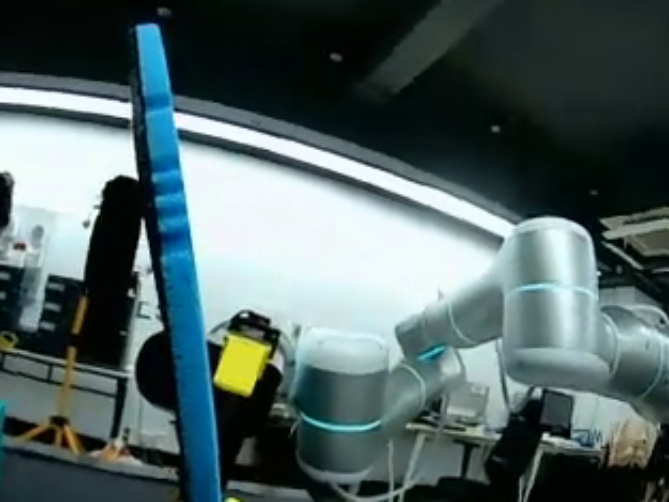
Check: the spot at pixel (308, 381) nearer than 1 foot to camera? no
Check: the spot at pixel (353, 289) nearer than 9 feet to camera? no
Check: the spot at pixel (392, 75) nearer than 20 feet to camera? yes
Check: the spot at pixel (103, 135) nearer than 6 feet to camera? no
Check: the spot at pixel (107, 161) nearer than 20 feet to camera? yes
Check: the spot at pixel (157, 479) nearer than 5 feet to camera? yes
